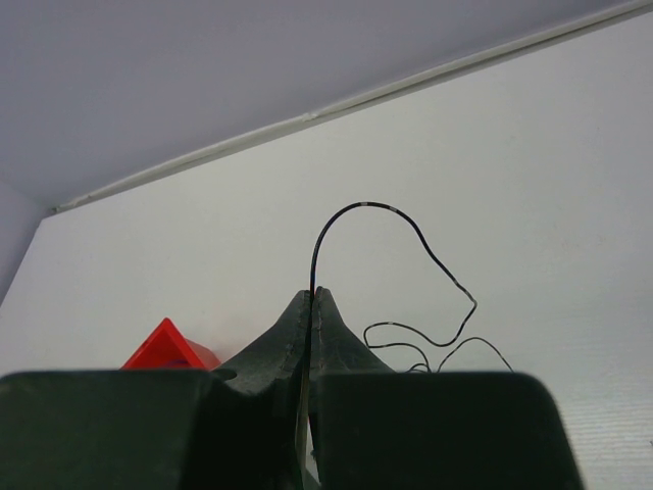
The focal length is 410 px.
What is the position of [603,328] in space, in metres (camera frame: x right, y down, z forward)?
(0.224, 0.065, 0.325)

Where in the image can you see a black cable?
(371,204)

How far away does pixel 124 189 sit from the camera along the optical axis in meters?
0.773

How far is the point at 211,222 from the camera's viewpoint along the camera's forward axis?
598 millimetres

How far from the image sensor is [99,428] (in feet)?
0.103

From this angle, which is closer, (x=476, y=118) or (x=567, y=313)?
(x=567, y=313)

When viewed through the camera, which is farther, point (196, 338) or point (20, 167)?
point (20, 167)

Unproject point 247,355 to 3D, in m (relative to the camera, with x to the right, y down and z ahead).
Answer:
(-0.017, 0.023, 0.087)

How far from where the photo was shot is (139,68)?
0.573 m

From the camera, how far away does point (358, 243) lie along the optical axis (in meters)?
0.469

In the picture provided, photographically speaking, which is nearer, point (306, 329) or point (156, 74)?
point (306, 329)

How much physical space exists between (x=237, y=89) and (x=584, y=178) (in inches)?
18.81

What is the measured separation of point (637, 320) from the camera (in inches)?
12.54

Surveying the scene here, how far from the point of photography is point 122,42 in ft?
1.761

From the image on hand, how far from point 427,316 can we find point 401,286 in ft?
0.143

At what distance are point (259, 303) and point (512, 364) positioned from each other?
28.0cm

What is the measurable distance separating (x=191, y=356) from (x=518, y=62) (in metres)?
0.522

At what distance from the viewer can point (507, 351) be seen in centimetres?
34.5
